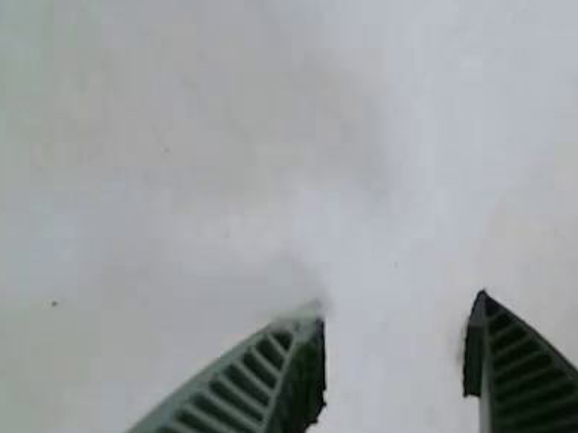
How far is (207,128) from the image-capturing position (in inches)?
5.98

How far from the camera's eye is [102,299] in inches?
6.07

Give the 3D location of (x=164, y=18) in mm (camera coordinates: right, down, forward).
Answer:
(-27, -43, 150)

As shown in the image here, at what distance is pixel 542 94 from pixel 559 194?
0.024 meters

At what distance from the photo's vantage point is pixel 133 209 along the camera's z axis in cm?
15.3

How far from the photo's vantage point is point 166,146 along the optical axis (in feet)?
0.499

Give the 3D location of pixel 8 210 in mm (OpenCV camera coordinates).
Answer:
(-60, -1, 152)

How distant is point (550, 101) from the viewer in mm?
153

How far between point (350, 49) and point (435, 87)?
0.021 m

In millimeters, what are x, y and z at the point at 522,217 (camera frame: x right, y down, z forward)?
(55, 0, 155)

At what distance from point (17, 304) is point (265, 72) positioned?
0.241 feet

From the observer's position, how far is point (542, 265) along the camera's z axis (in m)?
0.156

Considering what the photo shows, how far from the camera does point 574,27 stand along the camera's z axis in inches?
5.98

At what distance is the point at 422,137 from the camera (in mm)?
153

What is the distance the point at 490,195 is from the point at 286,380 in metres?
0.073

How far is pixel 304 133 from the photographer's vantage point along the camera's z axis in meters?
0.152

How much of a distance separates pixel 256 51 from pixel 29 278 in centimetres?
7.0
